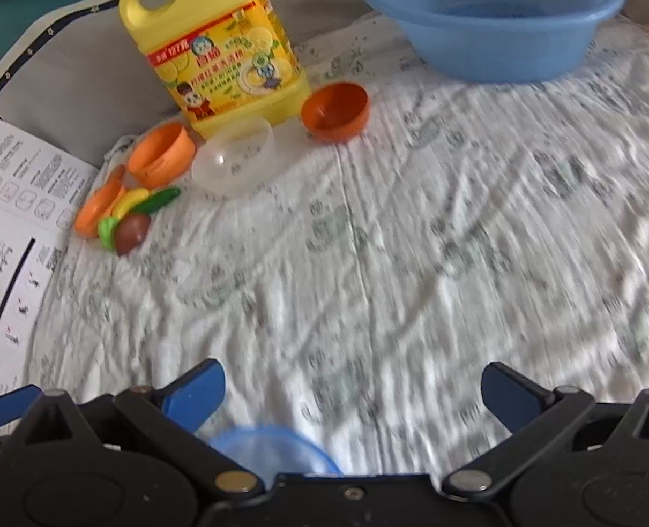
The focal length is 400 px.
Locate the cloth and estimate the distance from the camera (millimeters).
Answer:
[444,247], 267 millimeters

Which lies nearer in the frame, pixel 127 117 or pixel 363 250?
pixel 363 250

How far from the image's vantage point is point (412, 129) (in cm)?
34.7

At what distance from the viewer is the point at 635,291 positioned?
18.9 centimetres

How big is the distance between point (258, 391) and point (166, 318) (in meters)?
0.126

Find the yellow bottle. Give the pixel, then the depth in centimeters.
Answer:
(222,54), 36.4 centimeters

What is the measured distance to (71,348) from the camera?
0.377m

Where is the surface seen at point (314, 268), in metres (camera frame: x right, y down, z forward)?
(-0.007, 0.004, 0.302)

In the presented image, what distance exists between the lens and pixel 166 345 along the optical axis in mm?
312

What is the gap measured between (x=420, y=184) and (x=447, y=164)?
1.15 inches

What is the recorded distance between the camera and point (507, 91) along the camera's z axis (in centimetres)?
32.2

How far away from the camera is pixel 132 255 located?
409 mm

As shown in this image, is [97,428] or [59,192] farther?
[59,192]

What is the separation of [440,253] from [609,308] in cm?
12.1

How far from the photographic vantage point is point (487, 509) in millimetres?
47

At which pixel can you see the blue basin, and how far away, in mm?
(495, 4), 404 mm

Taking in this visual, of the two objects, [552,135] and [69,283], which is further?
[69,283]

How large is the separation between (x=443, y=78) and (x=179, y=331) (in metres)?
0.350

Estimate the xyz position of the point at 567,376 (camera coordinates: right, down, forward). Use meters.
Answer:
(0.134, 0.063, 0.186)

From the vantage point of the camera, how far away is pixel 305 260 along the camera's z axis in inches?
12.21
